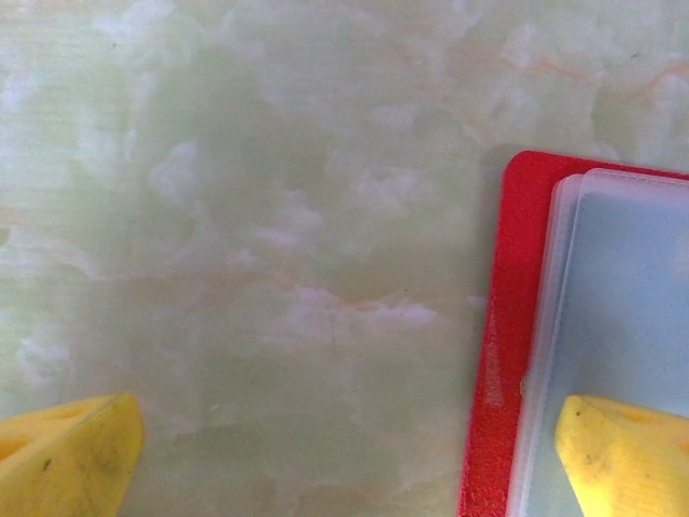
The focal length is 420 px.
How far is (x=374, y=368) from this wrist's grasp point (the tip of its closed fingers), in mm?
8

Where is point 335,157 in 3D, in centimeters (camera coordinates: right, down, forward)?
(-0.2, -2.5, 10.4)

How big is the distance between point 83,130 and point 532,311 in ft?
0.383

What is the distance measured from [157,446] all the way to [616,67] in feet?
0.483

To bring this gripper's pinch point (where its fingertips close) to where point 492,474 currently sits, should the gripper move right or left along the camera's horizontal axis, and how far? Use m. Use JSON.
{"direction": "right", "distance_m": 0.033}

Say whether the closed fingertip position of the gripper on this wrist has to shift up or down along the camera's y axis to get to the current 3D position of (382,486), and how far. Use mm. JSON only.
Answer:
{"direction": "down", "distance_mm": 23}

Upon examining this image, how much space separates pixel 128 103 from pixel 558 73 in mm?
108

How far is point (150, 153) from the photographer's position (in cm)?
10.2

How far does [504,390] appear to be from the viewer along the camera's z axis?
99 millimetres

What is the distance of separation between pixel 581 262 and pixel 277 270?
73mm

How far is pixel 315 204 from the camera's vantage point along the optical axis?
103mm

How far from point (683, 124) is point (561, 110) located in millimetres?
32

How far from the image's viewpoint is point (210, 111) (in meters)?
0.104

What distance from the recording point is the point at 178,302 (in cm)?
10.0

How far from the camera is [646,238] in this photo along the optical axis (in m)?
0.101

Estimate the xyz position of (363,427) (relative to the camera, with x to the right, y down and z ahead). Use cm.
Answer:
(0.4, 3.9, 9.9)

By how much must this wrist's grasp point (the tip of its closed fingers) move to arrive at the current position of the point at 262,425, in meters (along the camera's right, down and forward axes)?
(-0.020, 0.009, 0.003)

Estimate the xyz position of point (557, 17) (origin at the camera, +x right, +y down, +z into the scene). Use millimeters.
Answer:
(55, -63, 109)

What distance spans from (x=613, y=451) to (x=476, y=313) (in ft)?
0.123

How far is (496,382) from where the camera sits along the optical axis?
99mm

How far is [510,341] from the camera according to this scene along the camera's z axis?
3.91 inches

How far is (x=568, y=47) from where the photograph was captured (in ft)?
0.356
